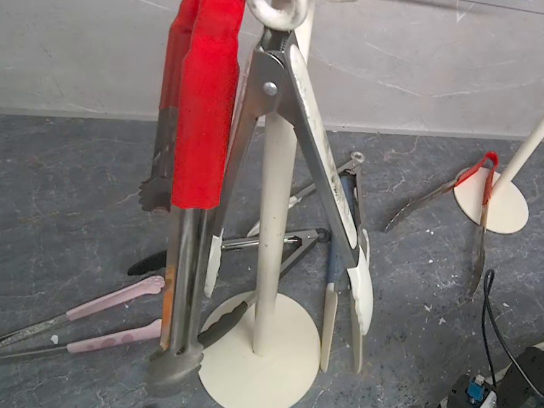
Prompt: Compare the depth of the point at (x=428, y=124) and the point at (x=39, y=125). Which is farther?
Response: The point at (x=428, y=124).

Prompt: Using depth, how far is the point at (x=371, y=168) from the point at (x=340, y=204)? Answer in mm.
Response: About 491 mm.

Prompt: From this vantage point, how far off is the point at (x=371, y=168)? Answer in mm.
Response: About 685 mm.

